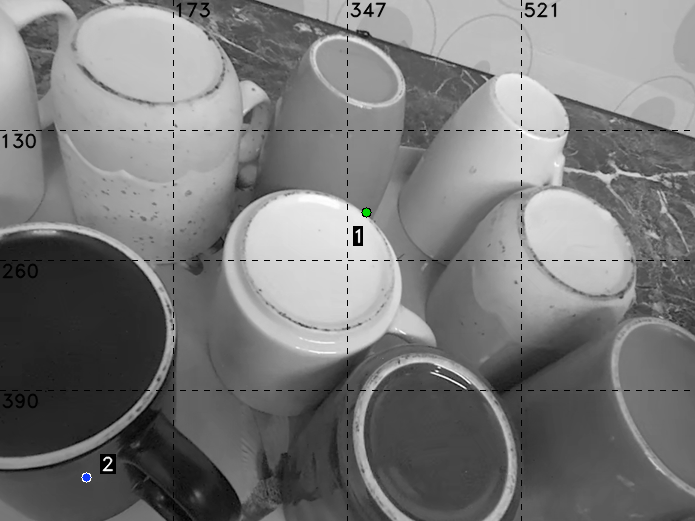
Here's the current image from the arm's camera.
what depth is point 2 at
about 15.6 centimetres
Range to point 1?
about 30.5 centimetres
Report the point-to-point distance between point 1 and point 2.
about 20.0 centimetres
